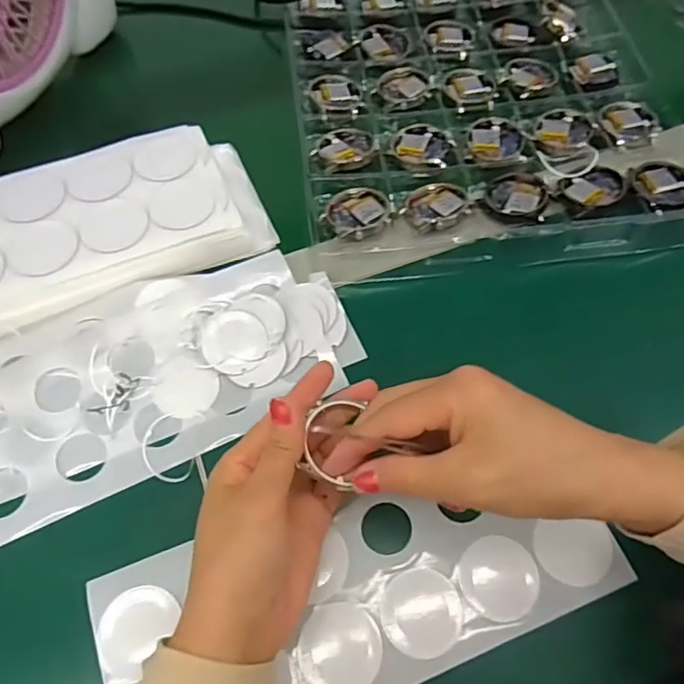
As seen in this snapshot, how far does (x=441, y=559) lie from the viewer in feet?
1.01

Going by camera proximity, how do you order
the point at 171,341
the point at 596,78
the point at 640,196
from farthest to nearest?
the point at 596,78 → the point at 640,196 → the point at 171,341

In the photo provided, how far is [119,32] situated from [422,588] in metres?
0.57

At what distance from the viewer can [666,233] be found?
1.318 feet

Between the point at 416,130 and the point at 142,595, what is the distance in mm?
383

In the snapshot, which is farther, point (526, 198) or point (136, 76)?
point (136, 76)

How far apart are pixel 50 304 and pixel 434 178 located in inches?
11.11

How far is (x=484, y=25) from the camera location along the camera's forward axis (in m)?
0.53

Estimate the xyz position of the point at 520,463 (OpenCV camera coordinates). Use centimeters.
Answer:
(7.2, 4.9, 22.5)

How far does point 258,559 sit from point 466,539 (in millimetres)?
125

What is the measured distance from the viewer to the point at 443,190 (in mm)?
421

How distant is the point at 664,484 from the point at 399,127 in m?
0.35

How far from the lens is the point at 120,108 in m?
0.58

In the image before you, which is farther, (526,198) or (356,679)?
(526,198)

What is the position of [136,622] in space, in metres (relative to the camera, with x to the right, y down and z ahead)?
(-0.106, 0.145, 0.292)

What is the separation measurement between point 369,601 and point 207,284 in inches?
8.75

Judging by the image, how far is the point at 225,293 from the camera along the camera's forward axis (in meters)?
0.38

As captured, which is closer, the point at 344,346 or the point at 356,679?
the point at 356,679

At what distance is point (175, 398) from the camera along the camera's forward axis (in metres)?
0.35

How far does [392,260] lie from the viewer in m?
0.40

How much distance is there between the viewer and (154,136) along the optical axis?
0.42 meters

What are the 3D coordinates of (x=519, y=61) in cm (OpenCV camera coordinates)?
(15.6, -24.5, 49.6)

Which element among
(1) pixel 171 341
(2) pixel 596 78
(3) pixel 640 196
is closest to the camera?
(1) pixel 171 341
